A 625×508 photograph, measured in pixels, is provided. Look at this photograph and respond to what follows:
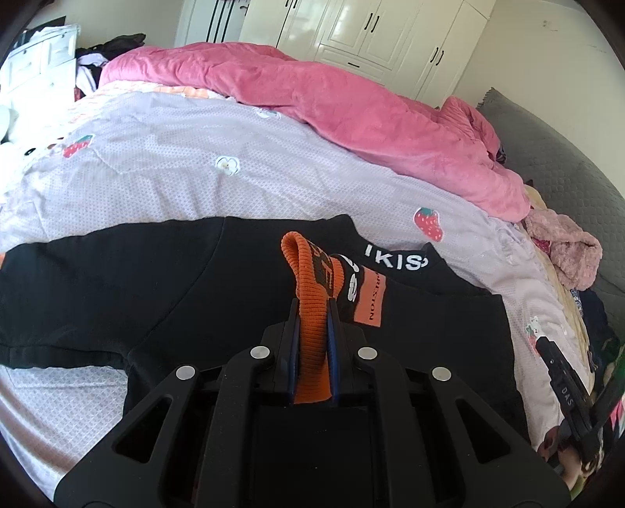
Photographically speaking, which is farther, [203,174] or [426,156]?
[426,156]

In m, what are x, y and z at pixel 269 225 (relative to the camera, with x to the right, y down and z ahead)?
(-0.041, -0.023, 0.230)

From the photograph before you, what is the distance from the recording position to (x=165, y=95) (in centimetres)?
35.3

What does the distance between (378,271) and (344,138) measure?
0.287 m

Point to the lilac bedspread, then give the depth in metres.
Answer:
[195, 172], 0.257 metres

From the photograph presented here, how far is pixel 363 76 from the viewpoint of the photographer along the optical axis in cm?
199.8

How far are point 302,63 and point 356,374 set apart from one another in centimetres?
60.9

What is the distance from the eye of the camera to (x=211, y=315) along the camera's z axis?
0.511 ft

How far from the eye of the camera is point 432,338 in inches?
8.25

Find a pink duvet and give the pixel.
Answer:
[313, 90]

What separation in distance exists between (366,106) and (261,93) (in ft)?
0.762

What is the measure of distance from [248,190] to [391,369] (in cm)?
25.1

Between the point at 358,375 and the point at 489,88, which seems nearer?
the point at 358,375

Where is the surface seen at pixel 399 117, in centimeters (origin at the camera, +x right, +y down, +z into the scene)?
(17.7, -26.8, 41.4)

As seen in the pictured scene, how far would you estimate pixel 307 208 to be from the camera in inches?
11.14

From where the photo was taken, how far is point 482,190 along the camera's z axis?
1.463 feet

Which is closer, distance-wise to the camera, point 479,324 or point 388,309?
point 388,309

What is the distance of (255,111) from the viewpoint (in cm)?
39.0

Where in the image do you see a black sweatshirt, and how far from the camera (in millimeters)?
(117, 297), 133 millimeters

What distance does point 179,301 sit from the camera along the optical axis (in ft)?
0.503
